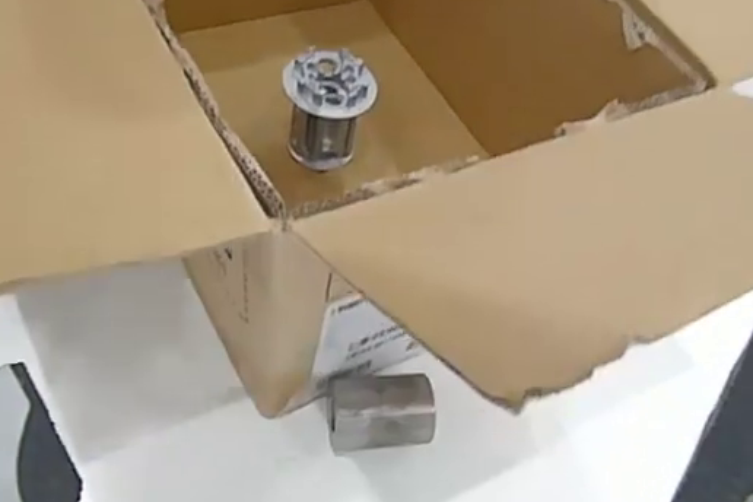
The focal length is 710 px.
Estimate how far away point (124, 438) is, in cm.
35.3
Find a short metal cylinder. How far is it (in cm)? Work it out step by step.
Location: (378, 415)
Opposite edges: (328, 416), (435, 403)
Span in the image = sqrt((435 - 328)^2 + (416 - 403)^2) = 108 px
True span: about 5.4 cm
Distance = focal length * true span / span in the image = 710 * 5.4 / 108 = 35.5 cm
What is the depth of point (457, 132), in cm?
50.0
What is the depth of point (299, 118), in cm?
43.1
